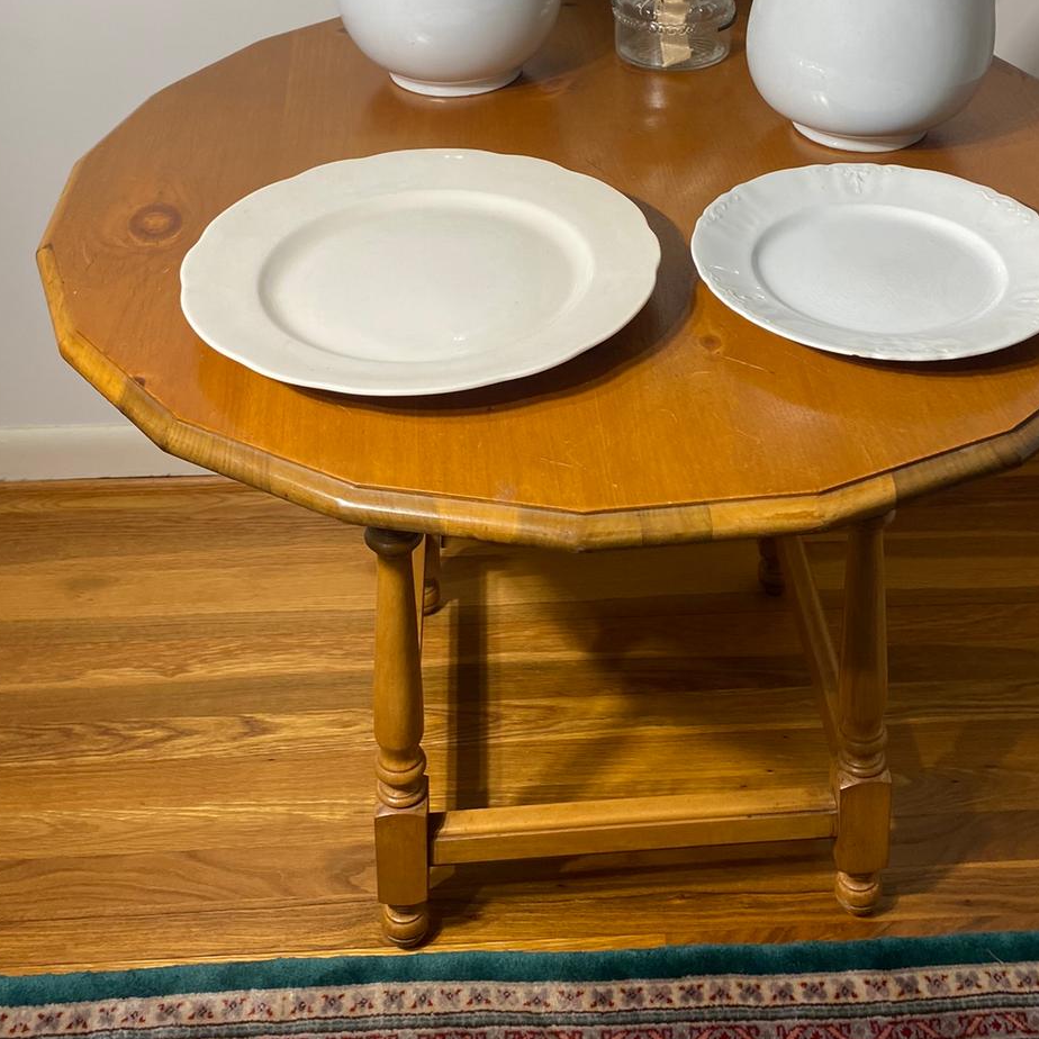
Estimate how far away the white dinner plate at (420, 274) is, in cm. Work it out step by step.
Endpoints: (179, 274), (657, 274)
Real span ~ 32.1 cm
Span in the image = 657 - 179 = 478 px
Focal length ~ 1550 px
Depth = focal length * real span / span in the image = 1550 * 32.1 / 478 = 104.1 cm
